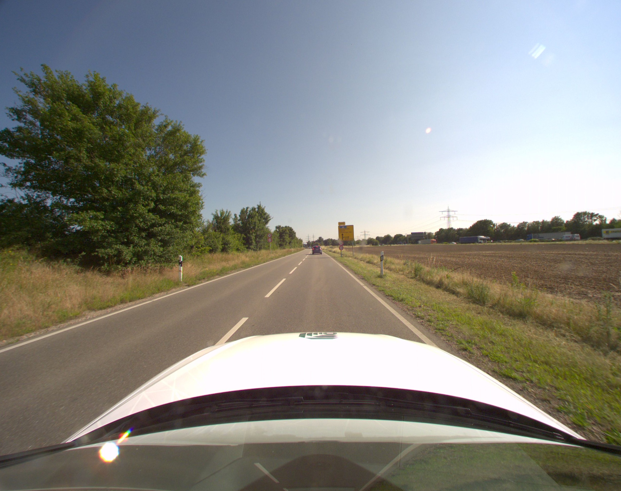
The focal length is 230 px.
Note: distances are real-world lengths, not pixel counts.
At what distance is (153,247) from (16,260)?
4.00 m

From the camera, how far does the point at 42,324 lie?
497cm

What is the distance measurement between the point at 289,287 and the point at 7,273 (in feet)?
26.2

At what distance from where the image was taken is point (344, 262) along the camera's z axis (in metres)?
20.3

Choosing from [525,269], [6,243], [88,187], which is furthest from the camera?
[525,269]

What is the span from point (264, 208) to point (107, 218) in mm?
25858

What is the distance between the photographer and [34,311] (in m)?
5.27

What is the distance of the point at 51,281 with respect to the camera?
624cm

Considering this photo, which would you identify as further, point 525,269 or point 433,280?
point 525,269

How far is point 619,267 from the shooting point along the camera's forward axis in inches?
484

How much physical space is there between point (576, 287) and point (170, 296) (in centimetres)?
1428

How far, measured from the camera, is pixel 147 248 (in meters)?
10.5

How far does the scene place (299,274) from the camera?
12.6 meters

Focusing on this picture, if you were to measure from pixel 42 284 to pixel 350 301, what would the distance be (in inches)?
317

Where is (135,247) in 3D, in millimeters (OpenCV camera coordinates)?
(-7820, 156, 10111)

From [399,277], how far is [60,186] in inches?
613

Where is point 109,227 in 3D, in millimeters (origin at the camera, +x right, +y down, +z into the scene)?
(-8298, -654, 9379)

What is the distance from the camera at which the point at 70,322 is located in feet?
17.4

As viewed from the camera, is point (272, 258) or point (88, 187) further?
point (272, 258)

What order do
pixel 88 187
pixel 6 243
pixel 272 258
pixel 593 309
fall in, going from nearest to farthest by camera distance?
pixel 593 309, pixel 6 243, pixel 88 187, pixel 272 258

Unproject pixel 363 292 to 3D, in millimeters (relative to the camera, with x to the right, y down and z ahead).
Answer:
(1559, 1525, 7437)

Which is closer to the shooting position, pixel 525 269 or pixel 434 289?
pixel 434 289

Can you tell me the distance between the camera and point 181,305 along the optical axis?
247 inches
